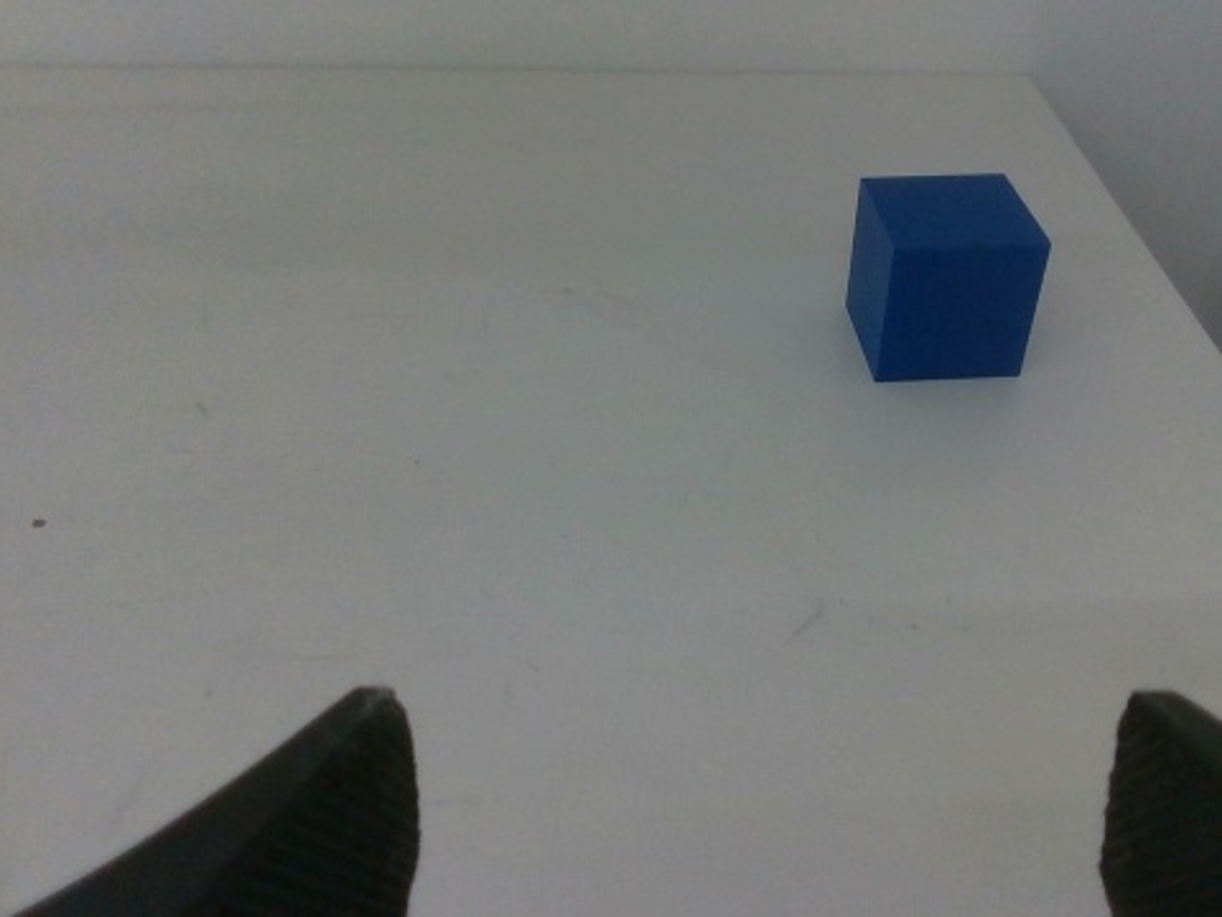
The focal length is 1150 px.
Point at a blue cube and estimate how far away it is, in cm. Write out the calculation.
Location: (948, 263)
Endpoints: (948, 177), (948, 378)
Span in pixels = 378 - 177 = 201 px
True span ≈ 6.7 cm
Distance from the camera = focal length · true span / span in pixels = 1150 · 6.7 / 201 = 38.3 cm
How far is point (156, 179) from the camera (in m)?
0.49
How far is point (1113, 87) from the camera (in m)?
0.62
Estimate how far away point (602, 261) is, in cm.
44.8
